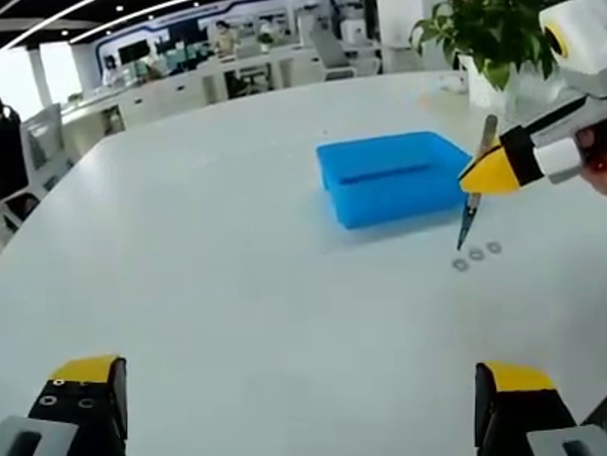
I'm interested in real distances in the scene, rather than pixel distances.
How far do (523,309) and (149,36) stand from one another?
5829mm

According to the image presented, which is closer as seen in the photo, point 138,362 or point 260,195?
point 138,362

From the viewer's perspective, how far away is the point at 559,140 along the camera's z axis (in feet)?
0.469

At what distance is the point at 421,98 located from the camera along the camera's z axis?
73.7 cm

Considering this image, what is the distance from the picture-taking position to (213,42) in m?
4.218

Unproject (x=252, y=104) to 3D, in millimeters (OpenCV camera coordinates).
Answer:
(-152, -365, 880)

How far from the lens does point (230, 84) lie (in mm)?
4210

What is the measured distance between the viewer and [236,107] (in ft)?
2.936

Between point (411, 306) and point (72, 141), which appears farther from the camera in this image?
point (72, 141)

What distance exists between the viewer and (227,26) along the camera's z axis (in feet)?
13.775

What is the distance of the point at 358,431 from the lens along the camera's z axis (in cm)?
16.7

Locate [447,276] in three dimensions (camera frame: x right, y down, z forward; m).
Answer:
(0.127, 0.045, 0.259)

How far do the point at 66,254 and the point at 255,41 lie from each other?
476.4 centimetres

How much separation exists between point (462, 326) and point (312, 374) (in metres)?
0.119

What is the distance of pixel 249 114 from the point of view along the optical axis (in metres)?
0.788

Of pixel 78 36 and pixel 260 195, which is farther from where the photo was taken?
pixel 78 36

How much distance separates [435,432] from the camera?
155mm

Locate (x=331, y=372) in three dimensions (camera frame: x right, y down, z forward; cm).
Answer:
(2.0, 10.2, 20.5)

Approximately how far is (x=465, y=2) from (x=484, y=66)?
16.5 centimetres

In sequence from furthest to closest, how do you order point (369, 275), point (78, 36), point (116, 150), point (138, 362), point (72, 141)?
point (78, 36) → point (72, 141) → point (116, 150) → point (369, 275) → point (138, 362)

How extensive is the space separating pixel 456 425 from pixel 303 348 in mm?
124

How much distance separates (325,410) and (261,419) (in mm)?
43

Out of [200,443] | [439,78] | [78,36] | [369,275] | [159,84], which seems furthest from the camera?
[78,36]
